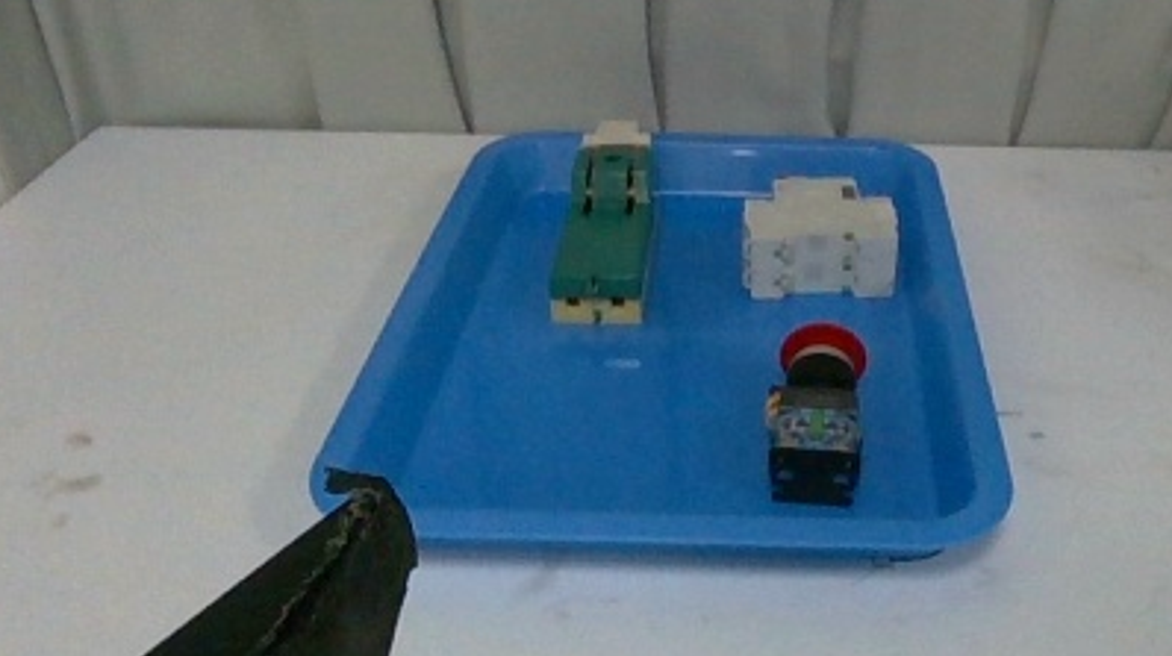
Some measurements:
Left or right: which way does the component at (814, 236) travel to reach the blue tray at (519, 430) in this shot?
left
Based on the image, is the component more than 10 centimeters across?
no
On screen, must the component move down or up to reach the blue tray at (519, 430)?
down
